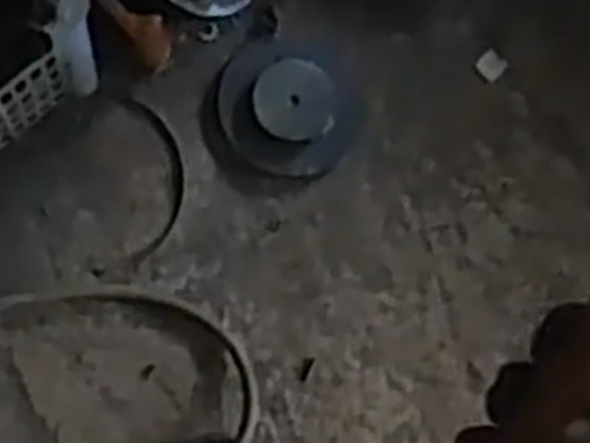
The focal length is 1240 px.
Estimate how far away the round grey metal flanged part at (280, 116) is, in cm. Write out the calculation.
Edges: (215, 106), (362, 106)
Physical span ≈ 15.0 cm
Span in pixels = 362 - 215 = 147 px
Depth = focal length * physical span / span in pixels = 1240 * 15.0 / 147 = 126.5 cm
